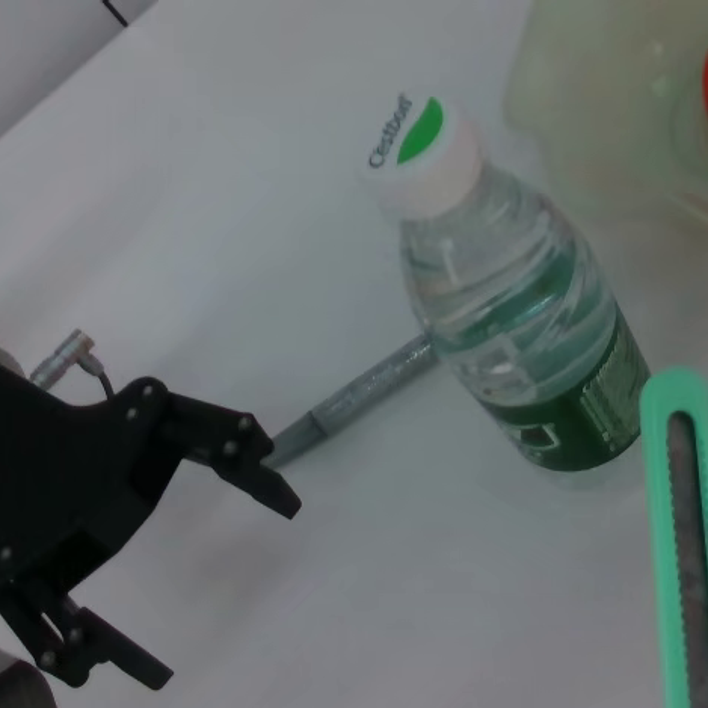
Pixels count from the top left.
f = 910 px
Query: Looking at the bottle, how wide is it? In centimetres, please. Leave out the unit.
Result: 5.6
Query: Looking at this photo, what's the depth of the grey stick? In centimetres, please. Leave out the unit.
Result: 42.0
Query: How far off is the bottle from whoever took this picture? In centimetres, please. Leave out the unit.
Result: 26.9
